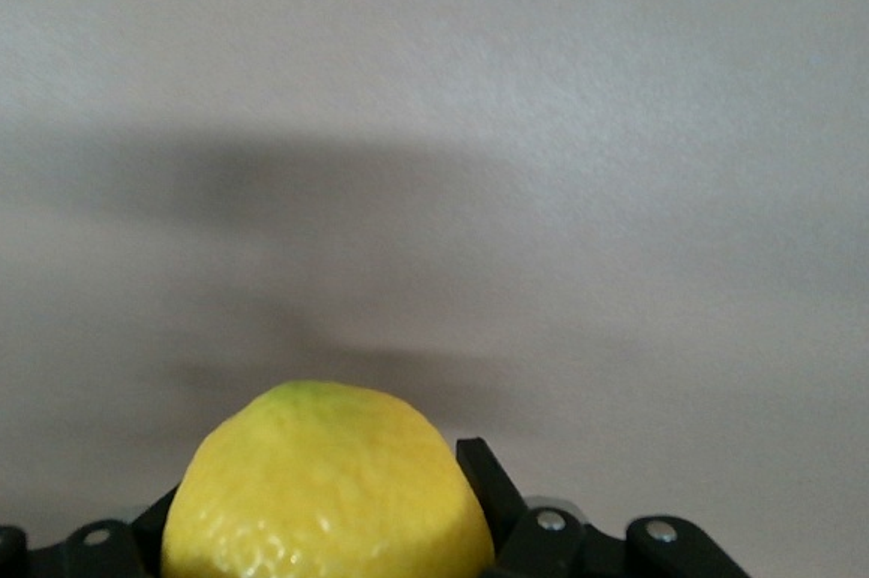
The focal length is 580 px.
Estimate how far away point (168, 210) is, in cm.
19.8
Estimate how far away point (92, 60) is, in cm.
19.1
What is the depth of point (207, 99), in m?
0.190
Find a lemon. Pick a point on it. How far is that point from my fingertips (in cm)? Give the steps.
Where the fingertips would meet: pixel (354, 456), depth ≈ 16.4 cm
Lemon: pixel (327, 493), depth ≈ 9.6 cm
Forward = object depth − fingertip depth = 9.6 − 16.4 = -6.8 cm
Right of the fingertips ≈ 0.0 cm
Down from the fingertips ≈ -1.8 cm
Distance = √(forward² + right² + down²) = √((-6.8)² + 0.0² + (-1.8)²) = 7.0 cm
